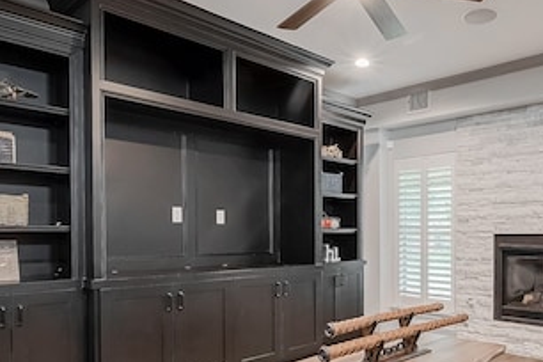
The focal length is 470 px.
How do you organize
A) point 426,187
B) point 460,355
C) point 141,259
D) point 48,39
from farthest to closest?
point 426,187
point 141,259
point 48,39
point 460,355

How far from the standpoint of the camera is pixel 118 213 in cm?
368

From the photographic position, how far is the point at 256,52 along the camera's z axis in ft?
12.6

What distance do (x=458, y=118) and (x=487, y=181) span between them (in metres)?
0.76

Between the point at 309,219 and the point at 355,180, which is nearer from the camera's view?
the point at 309,219

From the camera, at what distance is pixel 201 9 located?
136 inches

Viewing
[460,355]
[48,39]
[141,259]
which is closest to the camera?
[460,355]

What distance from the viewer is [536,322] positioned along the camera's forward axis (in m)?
3.92

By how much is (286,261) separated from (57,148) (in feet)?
6.83

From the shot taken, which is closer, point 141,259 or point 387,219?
point 141,259

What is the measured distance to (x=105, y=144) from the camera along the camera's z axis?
351 cm

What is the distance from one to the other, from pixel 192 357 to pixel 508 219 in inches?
119

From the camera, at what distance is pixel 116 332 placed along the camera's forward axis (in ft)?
9.98

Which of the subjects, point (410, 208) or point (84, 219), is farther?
point (410, 208)

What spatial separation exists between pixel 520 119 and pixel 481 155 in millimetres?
495

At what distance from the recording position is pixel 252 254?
437cm

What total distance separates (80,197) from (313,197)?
1.87m

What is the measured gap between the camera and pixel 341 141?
524 centimetres

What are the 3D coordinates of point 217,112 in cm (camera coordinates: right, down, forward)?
(-36, -48, 359)

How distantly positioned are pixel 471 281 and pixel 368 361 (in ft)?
8.29

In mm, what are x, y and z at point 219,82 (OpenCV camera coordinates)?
(-355, -727, 3742)

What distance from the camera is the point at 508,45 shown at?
3.73 meters

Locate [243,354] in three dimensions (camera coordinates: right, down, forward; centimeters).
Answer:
(-19, 133, 359)
